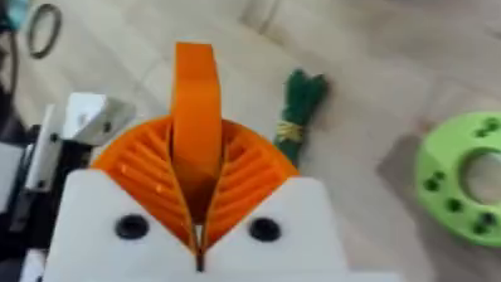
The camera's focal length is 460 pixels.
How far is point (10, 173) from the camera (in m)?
0.38
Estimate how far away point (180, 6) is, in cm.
60.5
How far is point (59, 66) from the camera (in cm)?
78.3
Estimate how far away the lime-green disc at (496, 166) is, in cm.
29.9
